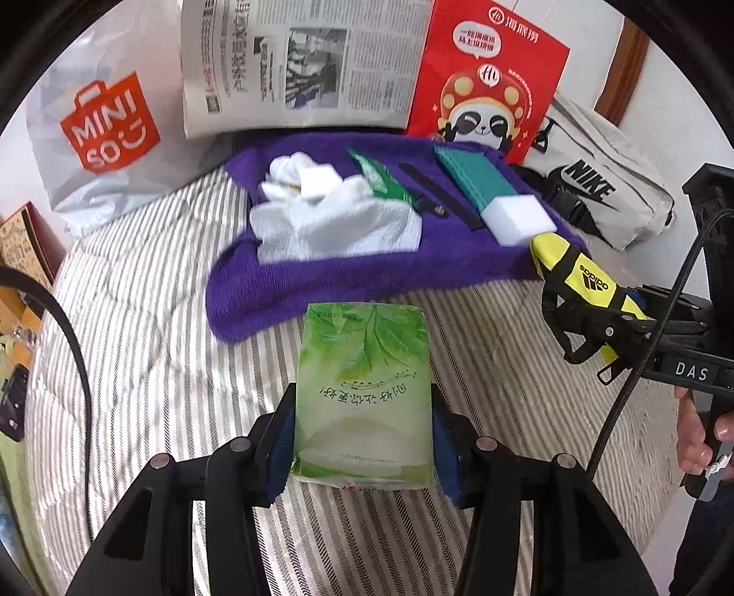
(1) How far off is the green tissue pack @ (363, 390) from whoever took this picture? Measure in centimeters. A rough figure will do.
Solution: 10 centimeters.
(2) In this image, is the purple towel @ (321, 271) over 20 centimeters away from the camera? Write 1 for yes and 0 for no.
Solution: 0
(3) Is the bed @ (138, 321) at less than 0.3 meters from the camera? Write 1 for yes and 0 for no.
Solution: 1
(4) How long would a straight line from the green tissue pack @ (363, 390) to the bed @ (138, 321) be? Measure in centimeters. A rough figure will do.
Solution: 18 centimeters.
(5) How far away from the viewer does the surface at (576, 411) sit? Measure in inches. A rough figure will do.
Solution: 7 inches.
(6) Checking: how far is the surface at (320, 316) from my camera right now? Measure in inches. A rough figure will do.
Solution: 5 inches.
